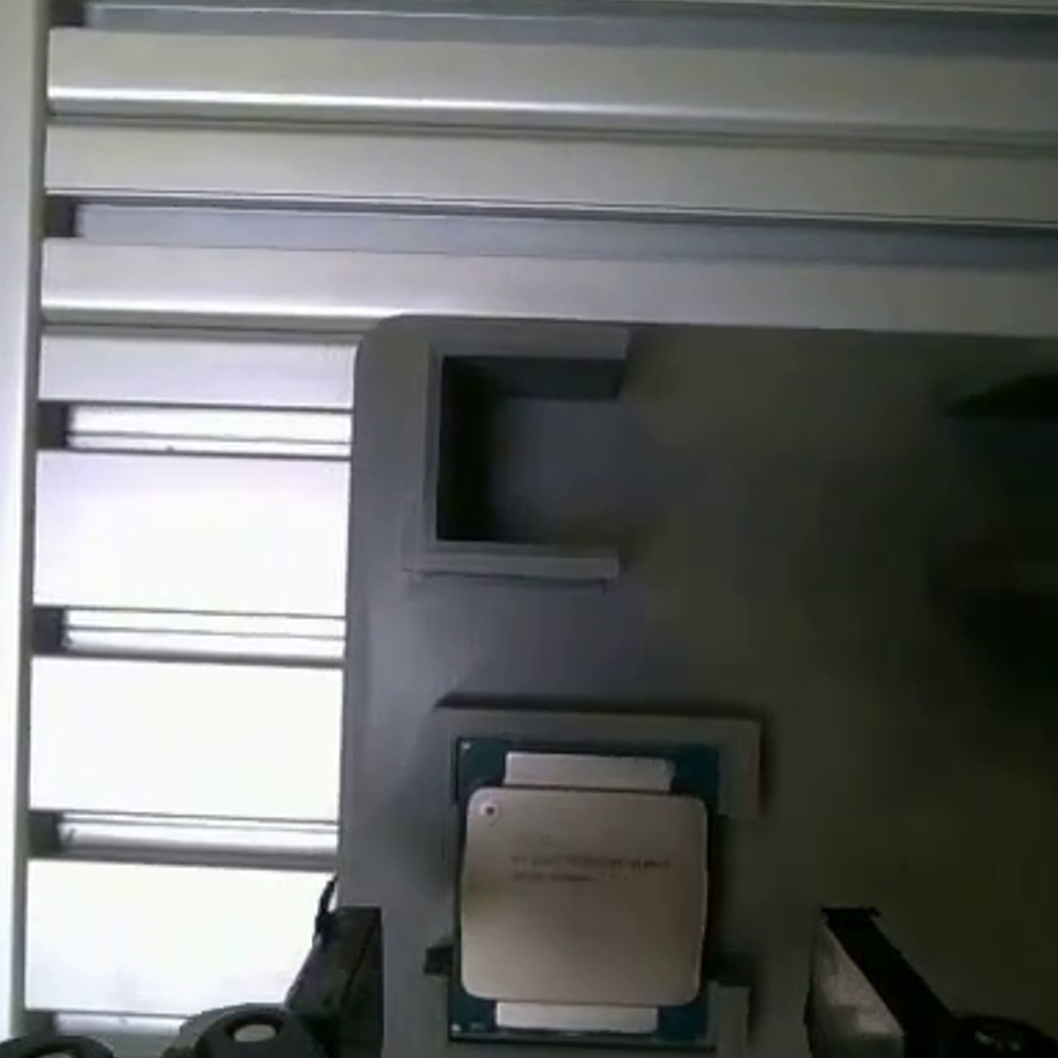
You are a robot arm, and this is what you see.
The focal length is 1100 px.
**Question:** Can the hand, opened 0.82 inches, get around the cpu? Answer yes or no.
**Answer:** no

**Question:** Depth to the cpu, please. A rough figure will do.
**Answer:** I'd say 7 inches.

